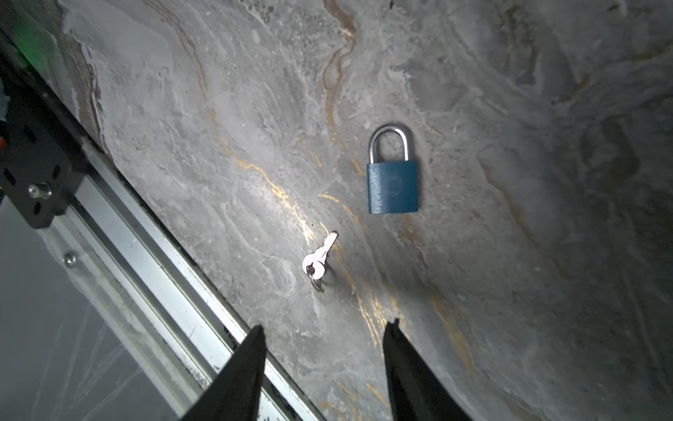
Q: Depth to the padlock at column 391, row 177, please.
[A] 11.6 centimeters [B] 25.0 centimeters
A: A
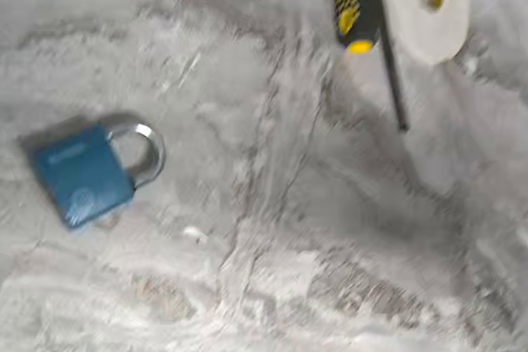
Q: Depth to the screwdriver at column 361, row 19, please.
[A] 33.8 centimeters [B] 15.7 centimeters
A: A
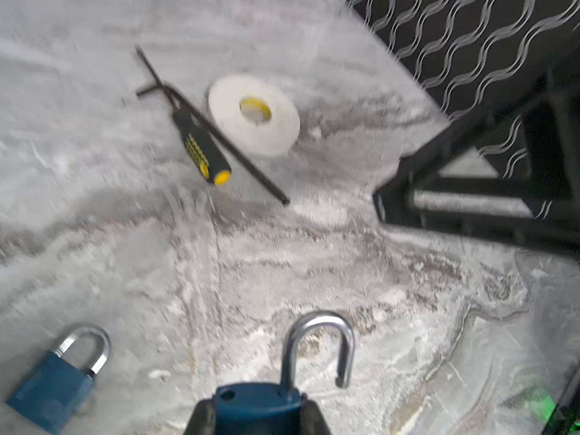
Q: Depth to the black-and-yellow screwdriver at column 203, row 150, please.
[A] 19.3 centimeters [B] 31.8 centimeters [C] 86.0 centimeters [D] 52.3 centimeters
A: B
